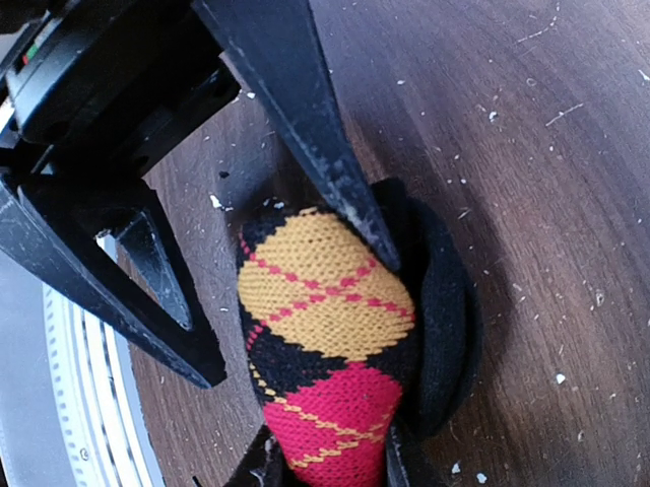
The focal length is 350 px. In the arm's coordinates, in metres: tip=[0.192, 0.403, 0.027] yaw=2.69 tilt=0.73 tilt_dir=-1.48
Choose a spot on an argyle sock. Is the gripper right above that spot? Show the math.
Argyle sock: pixel (330, 334)
Where the gripper would land: (360, 407)
Error right in the picture ≈ 0.013 m, after correcting for the viewing angle (in raw pixels, the point is left of the landing spot)
Error up in the picture ≈ 0.031 m
Picture right, in the arm's axes = (cos(yaw), sin(yaw)) = (cos(2.69), sin(2.69)) = (-0.900, 0.436)
Picture up, in the arm's axes = (-sin(yaw), cos(yaw)) = (-0.436, -0.900)
Move = error right × picture right + error up × picture up = 0.013 × (-0.900, 0.436) + 0.031 × (-0.436, -0.900) = (-0.025, -0.022) m
New position = tip + move = (0.192, 0.403) + (-0.025, -0.022) = (0.167, 0.381) m
Distance to move = √((-0.025)² + (-0.022)²) = 0.033 m
Lined up (within 0.02 m)? 0.033 ≥ 0.02, so no
